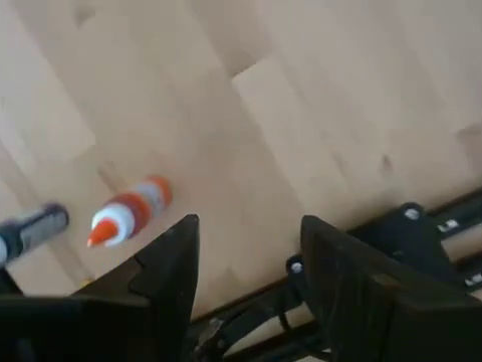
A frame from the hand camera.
Q: Does the orange yellow-tipped bottle lie on the left-hand or right-hand side of the gripper? Use a full sentence.
A: Relative to my fingers, the orange yellow-tipped bottle is on my left.
Q: Along the direction of approach, how far does the orange yellow-tipped bottle lie ahead of the tips (millimetres)? Use a full sentence.
A: The forward offset of the orange yellow-tipped bottle from the gripper's fingertips along the tool axis is 114 millimeters.
